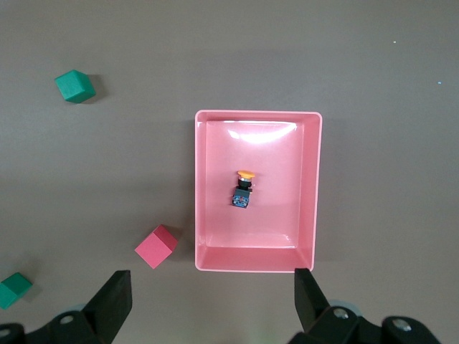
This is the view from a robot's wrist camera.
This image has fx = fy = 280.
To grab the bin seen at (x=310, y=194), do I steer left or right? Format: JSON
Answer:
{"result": "right"}
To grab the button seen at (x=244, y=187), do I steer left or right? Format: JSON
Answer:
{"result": "right"}
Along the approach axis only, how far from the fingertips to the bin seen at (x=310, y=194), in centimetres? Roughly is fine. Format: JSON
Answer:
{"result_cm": 40}
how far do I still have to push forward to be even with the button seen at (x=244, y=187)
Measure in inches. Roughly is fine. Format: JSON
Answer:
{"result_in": 18}
